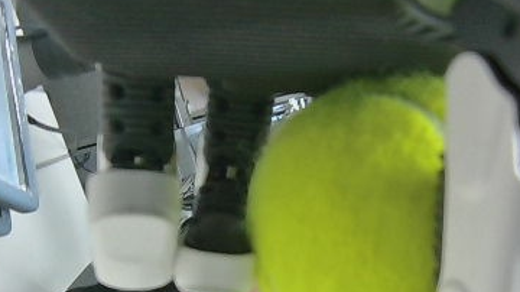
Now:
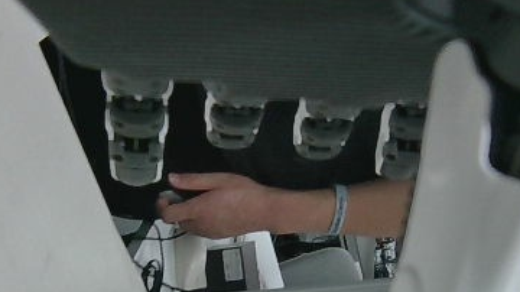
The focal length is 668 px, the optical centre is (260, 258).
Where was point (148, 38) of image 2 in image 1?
on the gripper
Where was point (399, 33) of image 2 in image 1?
on the gripper
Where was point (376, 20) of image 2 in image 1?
on the gripper
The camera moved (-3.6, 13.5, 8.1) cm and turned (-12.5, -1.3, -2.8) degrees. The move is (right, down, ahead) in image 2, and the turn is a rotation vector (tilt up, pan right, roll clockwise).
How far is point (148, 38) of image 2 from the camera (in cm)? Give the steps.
Match in image 1: it moves with the camera, so can't triangulate
Depth by eye ≈ 8.3 cm
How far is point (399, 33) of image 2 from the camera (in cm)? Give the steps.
Match in image 1: it moves with the camera, so can't triangulate
Depth by eye ≈ 8.2 cm
